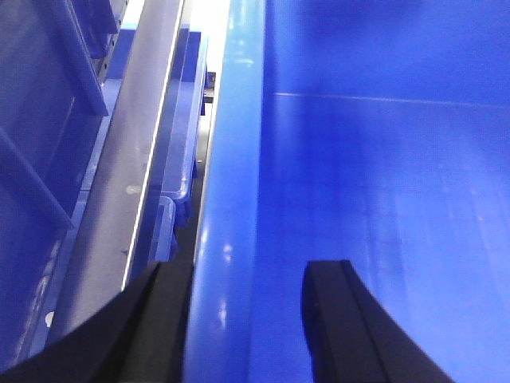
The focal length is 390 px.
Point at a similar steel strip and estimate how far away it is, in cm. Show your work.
Pixel: (144, 159)
Opposite edges: (99, 162), (148, 176)
Span in the image = sqrt((148 - 99)^2 + (176 - 162)^2) = 51 px
Real span: about 3.9 cm
Distance from the camera = focal length * real span / span in the image = 390 * 3.9 / 51 = 29.8 cm
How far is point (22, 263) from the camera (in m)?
0.216
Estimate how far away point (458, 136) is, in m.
0.322
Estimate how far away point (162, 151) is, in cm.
31.2
